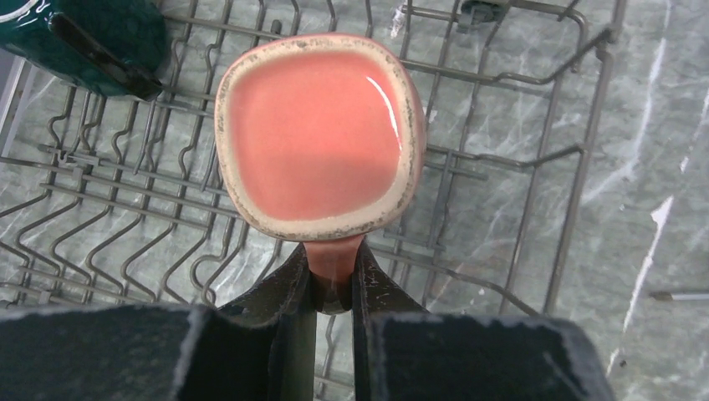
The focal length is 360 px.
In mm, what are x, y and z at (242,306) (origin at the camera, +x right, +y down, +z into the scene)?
(-24, 23, 78)

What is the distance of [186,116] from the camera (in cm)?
28.7

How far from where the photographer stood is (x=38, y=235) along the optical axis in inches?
11.77

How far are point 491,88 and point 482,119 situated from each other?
0.079ft

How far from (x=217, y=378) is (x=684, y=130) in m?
0.334

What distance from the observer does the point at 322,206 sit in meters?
0.077

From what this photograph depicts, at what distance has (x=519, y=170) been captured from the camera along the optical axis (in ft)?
0.860

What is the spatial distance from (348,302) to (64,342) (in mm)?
89

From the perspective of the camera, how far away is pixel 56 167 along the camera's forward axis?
0.972ft

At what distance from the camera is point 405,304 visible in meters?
0.081

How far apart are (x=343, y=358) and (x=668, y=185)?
0.868ft

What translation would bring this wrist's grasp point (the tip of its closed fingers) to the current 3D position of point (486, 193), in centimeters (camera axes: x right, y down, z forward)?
(10.3, -2.4, 11.5)

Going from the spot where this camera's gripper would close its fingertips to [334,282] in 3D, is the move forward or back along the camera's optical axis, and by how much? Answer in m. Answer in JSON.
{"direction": "back", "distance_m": 0.041}

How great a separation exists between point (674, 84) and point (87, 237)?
462mm

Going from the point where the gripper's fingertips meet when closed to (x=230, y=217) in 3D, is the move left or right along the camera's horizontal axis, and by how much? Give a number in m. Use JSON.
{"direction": "left", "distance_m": 0.089}

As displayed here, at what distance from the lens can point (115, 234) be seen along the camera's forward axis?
11.49 inches

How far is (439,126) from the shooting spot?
0.268 meters

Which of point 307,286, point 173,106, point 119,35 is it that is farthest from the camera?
point 173,106

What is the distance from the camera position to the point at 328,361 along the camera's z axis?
27.1 cm

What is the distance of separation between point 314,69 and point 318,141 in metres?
0.015

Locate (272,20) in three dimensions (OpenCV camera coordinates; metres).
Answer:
(-0.064, -0.144, 0.282)

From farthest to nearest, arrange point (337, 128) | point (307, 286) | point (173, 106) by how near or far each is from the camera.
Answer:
point (173, 106) > point (307, 286) > point (337, 128)

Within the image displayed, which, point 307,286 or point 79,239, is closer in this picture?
point 307,286

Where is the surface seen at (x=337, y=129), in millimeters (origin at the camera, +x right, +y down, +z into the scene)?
(-3, -15, 73)

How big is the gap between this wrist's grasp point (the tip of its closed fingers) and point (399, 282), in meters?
0.132

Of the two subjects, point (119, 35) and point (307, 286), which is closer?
point (307, 286)

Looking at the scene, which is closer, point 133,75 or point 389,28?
point 133,75
